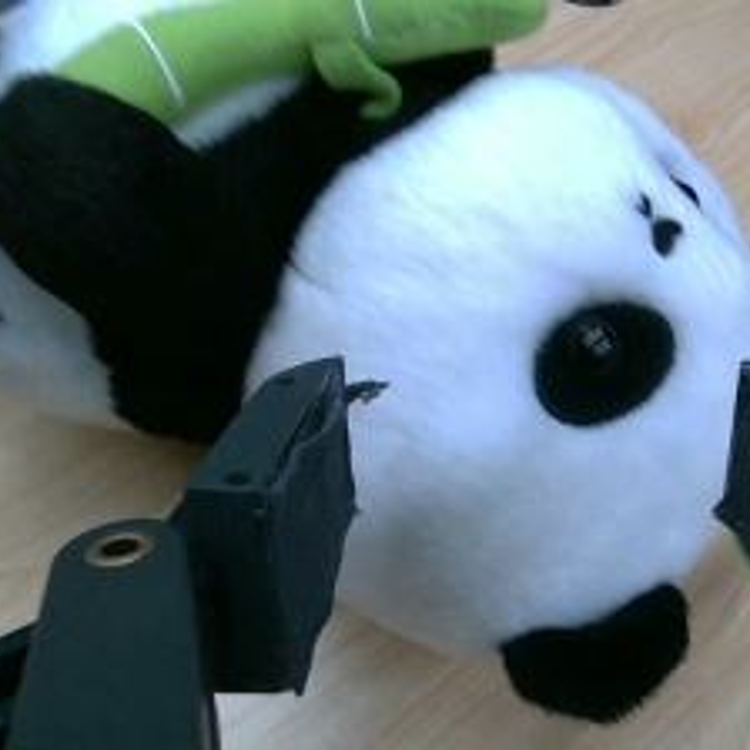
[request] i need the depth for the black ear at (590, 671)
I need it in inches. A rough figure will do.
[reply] In camera coordinates, the black ear at (590, 671) has a depth of 5 in.
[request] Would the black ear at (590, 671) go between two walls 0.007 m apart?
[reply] no
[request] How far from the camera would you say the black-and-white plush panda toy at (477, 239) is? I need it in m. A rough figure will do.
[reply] The black-and-white plush panda toy at (477, 239) lies at roughly 0.13 m from the camera.
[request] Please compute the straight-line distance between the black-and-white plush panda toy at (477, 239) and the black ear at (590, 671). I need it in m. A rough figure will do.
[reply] Going straight from the black-and-white plush panda toy at (477, 239) to the black ear at (590, 671) covers 0.08 m.
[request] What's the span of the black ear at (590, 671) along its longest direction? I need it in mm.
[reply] The true length of the black ear at (590, 671), not its pixel size, is 35 mm.
